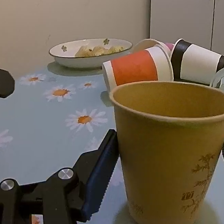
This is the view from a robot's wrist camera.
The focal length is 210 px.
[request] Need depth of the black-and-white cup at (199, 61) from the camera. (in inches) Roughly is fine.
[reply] 12 inches.
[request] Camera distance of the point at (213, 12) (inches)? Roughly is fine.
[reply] 51 inches.
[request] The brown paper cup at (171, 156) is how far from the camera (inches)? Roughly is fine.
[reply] 4 inches.
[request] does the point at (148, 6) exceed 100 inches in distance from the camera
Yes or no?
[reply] No.
